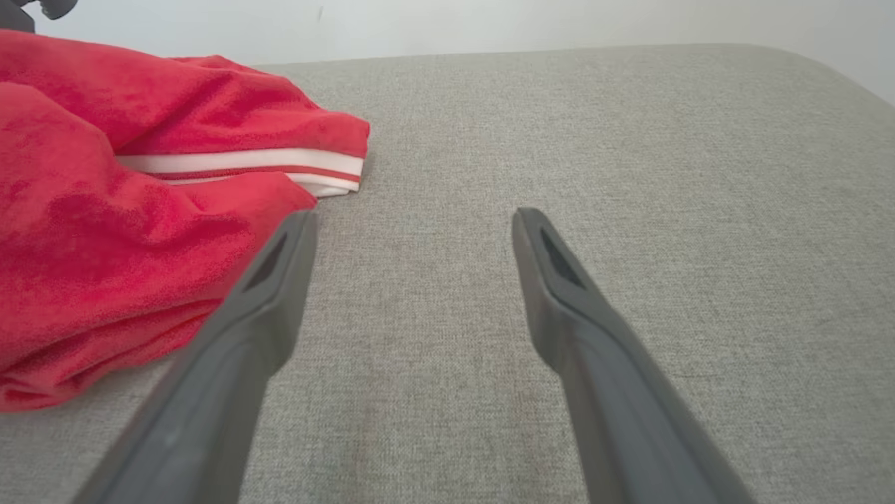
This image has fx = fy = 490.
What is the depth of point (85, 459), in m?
0.162
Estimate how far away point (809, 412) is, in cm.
16.4
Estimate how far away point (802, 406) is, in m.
0.166
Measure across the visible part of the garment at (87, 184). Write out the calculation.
Real size ≈ 13.2 cm
Edges: (60, 401), (105, 46)
Size in the image = √((105 - 60)² + (401 - 46)²) = 358 px
